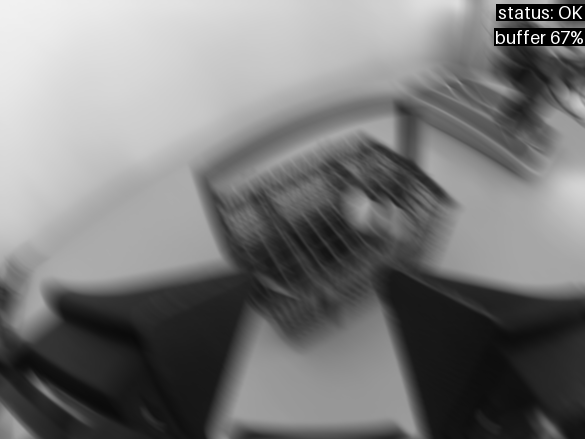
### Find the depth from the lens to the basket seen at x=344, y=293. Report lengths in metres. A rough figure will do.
Approximately 0.25 m.

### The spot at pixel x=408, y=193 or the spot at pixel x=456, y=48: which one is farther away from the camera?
The spot at pixel x=456, y=48.

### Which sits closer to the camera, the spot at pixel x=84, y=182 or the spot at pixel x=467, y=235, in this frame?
The spot at pixel x=467, y=235.

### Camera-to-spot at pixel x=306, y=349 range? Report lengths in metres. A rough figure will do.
Approximately 0.29 m.

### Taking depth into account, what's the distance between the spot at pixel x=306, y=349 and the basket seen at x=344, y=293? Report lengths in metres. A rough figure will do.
Approximately 0.10 m.

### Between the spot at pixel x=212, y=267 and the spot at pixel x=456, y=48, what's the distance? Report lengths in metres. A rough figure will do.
Approximately 1.41 m.

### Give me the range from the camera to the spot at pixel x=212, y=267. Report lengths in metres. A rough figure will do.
Approximately 0.39 m.

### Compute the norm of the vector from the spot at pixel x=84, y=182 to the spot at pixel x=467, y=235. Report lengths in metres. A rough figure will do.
Approximately 0.77 m.

